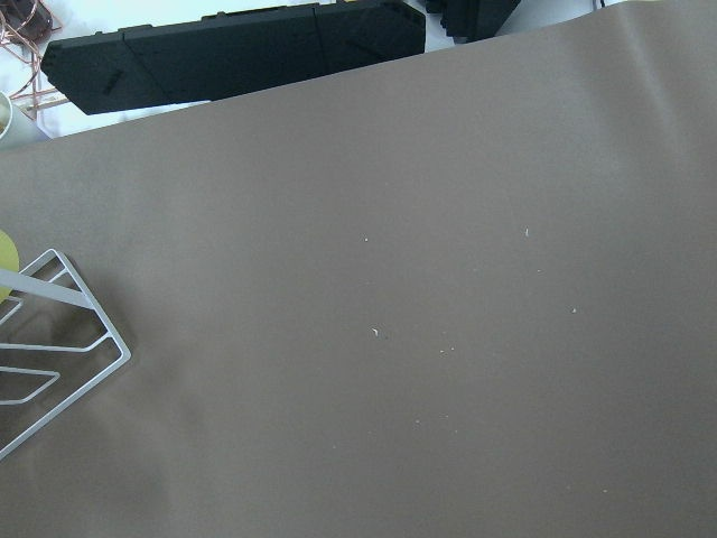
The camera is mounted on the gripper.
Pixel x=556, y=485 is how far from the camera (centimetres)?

42.9 cm

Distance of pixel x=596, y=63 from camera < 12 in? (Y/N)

N

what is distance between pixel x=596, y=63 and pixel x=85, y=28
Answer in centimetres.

60.2 cm

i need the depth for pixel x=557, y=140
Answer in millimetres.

494 mm

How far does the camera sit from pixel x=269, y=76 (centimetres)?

56.2 cm

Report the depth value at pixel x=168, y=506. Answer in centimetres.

44.7 cm

